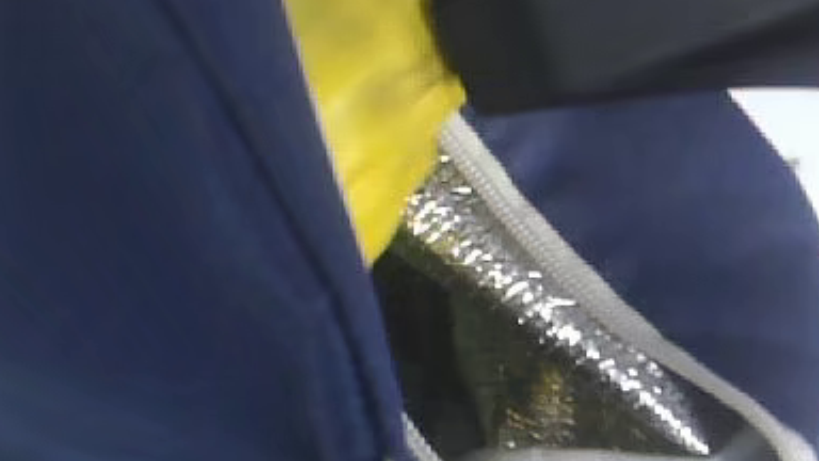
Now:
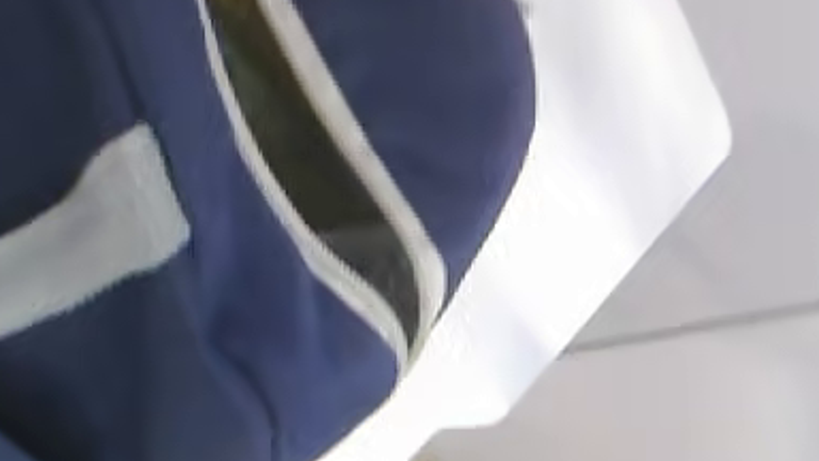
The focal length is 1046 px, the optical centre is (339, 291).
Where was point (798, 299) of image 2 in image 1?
out of view
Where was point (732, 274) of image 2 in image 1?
out of view
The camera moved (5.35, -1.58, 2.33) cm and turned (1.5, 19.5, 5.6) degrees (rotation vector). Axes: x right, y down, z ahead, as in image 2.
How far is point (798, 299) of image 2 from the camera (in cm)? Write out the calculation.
In image 1: out of view, so can't triangulate
Depth by eye ~ 87.5 cm
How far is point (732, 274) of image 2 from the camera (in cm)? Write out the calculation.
In image 1: out of view, so can't triangulate
Depth by eye ~ 89.4 cm
